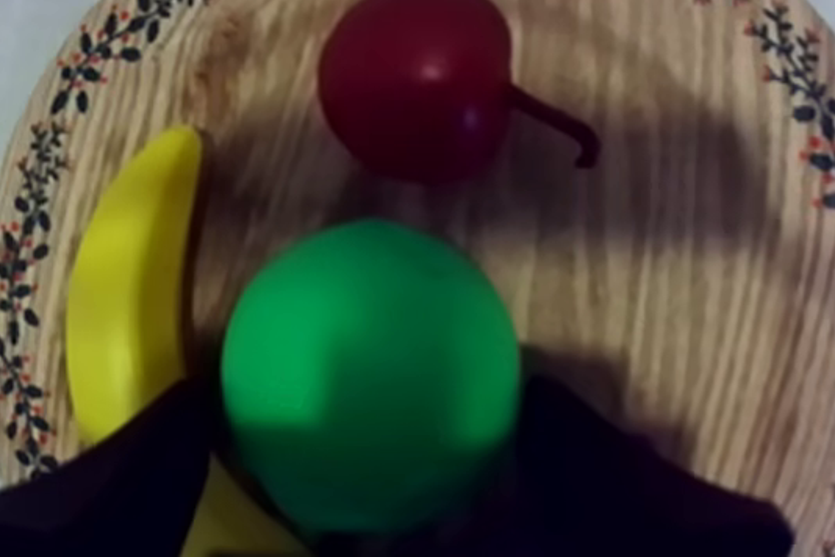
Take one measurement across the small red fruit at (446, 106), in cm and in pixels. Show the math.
Physical size ≈ 4.1 cm
Endpoints: (368, 168), (510, 57)
Size in the image = √((510 - 368)² + (168 - 57)²) = 180 px
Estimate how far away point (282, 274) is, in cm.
12.2
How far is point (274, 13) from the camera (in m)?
0.17
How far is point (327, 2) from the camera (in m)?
0.17
